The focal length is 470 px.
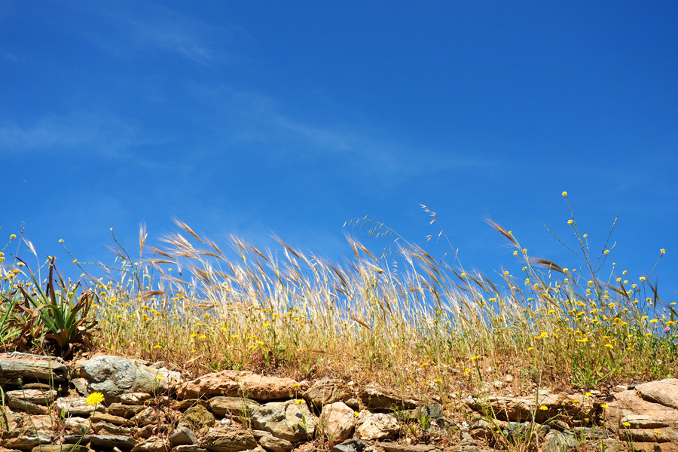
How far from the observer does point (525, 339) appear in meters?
5.09

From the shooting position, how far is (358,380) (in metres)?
4.37

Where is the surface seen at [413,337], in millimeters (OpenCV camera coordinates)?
(818, 1212, 5172)

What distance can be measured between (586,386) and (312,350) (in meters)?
2.53

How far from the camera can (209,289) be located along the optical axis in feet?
18.3

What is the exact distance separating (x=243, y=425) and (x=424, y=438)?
1.46 metres

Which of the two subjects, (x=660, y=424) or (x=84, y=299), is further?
(x=84, y=299)

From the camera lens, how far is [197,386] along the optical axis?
4.07m

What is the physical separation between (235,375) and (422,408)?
1637mm

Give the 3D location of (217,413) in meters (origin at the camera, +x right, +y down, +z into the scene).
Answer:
(-1.02, 1.57, 3.98)

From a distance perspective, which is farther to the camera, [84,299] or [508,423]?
[84,299]

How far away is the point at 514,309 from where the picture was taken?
5.39m

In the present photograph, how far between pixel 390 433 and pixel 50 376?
296 centimetres

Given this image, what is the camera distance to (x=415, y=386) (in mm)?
4293

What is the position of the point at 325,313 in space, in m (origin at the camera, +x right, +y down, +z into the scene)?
(-0.15, 0.98, 5.36)

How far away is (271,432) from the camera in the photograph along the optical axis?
3.77 meters

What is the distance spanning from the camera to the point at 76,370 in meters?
4.39

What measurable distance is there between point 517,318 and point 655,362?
4.36 feet

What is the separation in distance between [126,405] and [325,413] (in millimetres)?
1685

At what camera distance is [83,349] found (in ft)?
15.7
